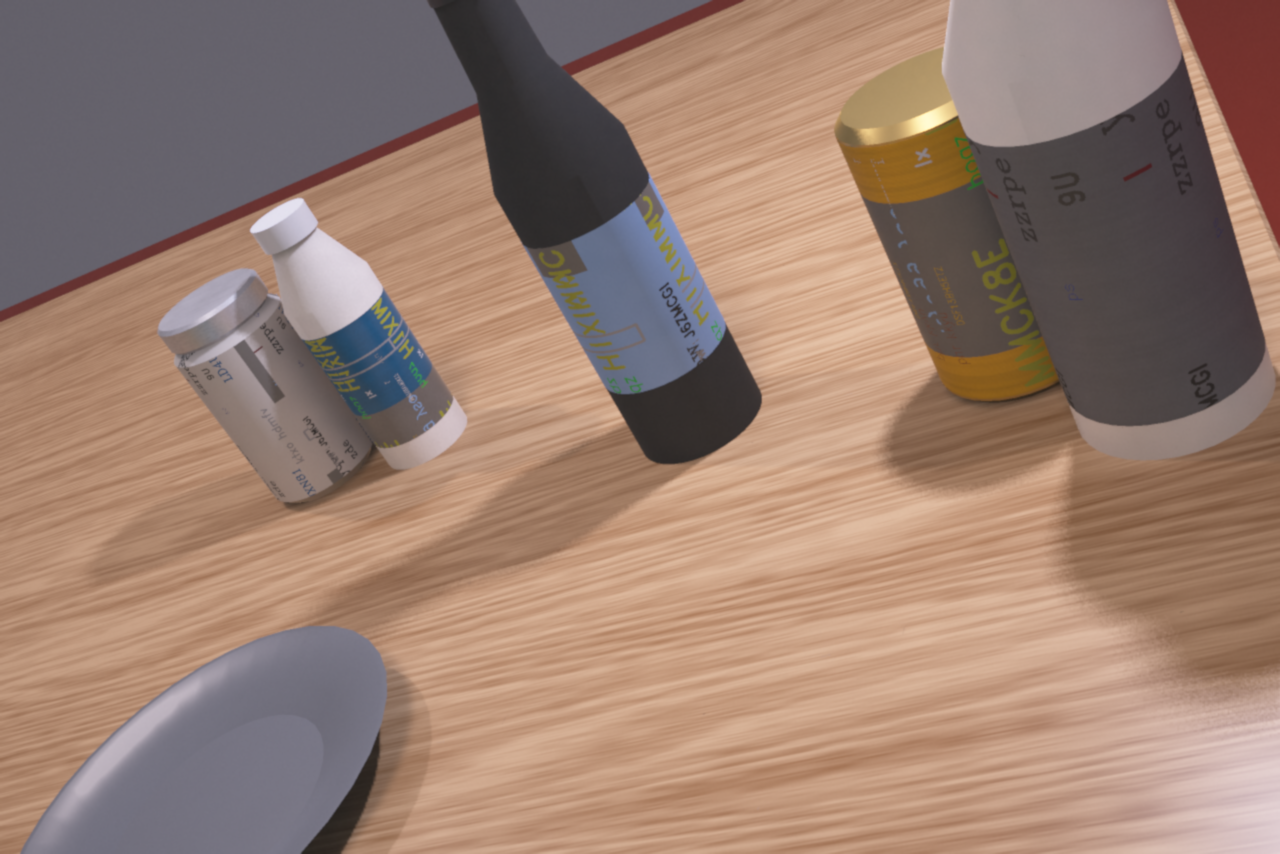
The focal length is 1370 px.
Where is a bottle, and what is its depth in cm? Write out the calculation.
Pixel: (359, 339)
Edge pixels: (273, 209), (436, 455)
Size in pixels = √((436 − 273)² + (455 − 209)²) = 295 px
True size ≈ 14.9 cm
Distance from the camera = focal length × true size / size in pixels = 1370 × 14.9 / 295 = 69.2 cm
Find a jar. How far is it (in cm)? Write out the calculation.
Pixel: (265, 387)
Edge pixels: (199, 287), (330, 491)
Size in pixels = √((330 − 199)² + (491 − 287)²) = 242 px
True size ≈ 12.7 cm
Distance from the camera = focal length × true size / size in pixels = 1370 × 12.7 / 242 = 71.9 cm
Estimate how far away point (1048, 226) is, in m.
0.422
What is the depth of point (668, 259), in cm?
56.1
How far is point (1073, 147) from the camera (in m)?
0.401
